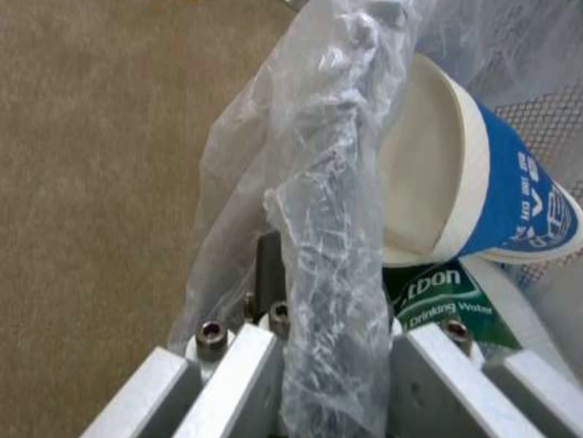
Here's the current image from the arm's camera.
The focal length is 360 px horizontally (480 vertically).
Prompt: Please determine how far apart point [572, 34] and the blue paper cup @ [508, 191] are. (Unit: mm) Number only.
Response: 79

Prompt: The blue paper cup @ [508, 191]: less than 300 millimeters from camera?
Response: Yep

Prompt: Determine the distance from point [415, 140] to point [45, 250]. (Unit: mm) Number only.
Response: 521

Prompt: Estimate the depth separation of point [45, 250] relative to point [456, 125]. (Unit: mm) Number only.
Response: 356

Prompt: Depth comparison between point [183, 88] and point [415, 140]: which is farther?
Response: point [183, 88]

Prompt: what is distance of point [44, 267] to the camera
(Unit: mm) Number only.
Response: 466

